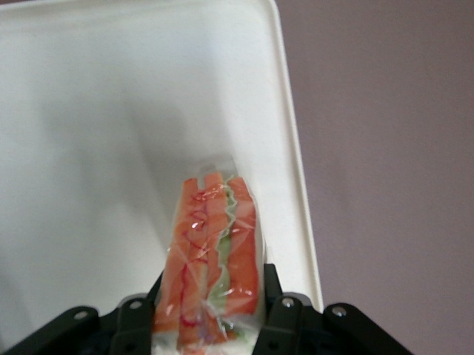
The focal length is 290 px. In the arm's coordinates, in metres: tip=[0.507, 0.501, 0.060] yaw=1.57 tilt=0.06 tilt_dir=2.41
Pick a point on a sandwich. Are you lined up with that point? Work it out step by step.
Sandwich: at (215, 244)
Where the gripper would land: (222, 275)
Gap right in the image ≈ -0.003 m
Gap up in the image ≈ 0.020 m
Image right, in the arm's axes = (cos(yaw), sin(yaw)) = (cos(1.57), sin(1.57)) = (0.001, 1.000)
Image up, in the arm's axes = (-sin(yaw), cos(yaw)) = (-1.000, 0.001)
Move = gap right × image right + gap up × image up = -0.003 × (0.001, 1.000) + 0.020 × (-1.000, 0.001) = (-0.020, -0.003) m
Target = tip + move = (0.507, 0.501) + (-0.020, -0.003) = (0.487, 0.498) m
Length of the move = √((-0.020)² + (-0.003)²) = 0.02022 m
Lined up (within 0.02 m)? 0.02022 ≥ 0.02, so no
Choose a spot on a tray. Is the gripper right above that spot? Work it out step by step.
Tray: at (111, 111)
Where the gripper would land: (222, 275)
Gap right in the image ≈ -0.081 m
Gap up in the image ≈ 0.100 m
Image right, in the arm's axes = (cos(yaw), sin(yaw)) = (cos(1.57), sin(1.57)) = (0.001, 1.000)
Image up, in the arm's axes = (-sin(yaw), cos(yaw)) = (-1.000, 0.001)
Move = gap right × image right + gap up × image up = -0.081 × (0.001, 1.000) + 0.100 × (-1.000, 0.001) = (-0.100, -0.081) m
Target = tip + move = (0.507, 0.501) + (-0.100, -0.081) = (0.407, 0.420) m
Length of the move = √((-0.100)² + (-0.081)²) = 0.129 m
Lined up (within 0.02 m)? 0.129 ≥ 0.02, so no
